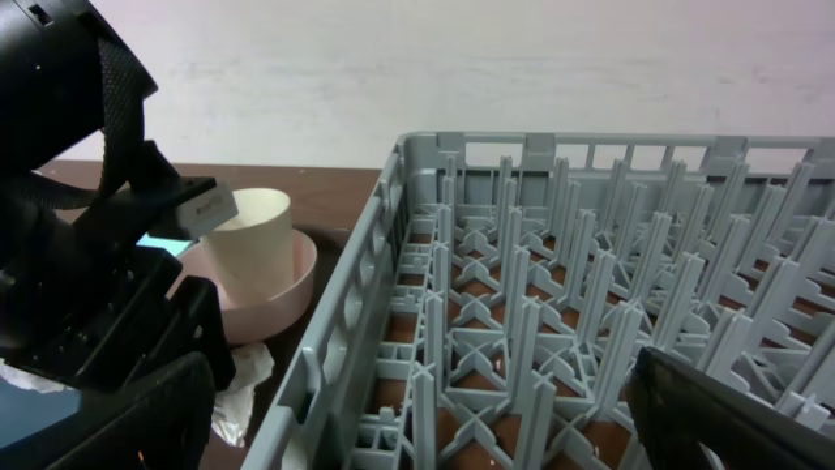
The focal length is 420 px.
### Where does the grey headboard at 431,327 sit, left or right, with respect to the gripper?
The camera can't see the grey headboard from here.

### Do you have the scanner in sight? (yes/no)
No.

